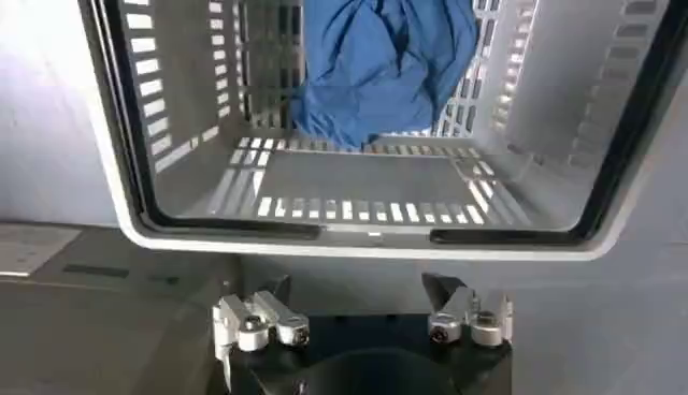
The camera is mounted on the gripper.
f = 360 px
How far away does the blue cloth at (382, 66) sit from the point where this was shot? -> 0.390 m
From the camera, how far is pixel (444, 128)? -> 0.502 m
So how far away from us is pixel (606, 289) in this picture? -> 0.626 m
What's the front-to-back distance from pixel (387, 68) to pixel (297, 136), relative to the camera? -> 0.099 m
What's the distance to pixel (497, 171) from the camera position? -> 0.448 m
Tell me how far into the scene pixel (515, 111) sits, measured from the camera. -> 0.444 m
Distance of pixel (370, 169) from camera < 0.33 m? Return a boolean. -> False
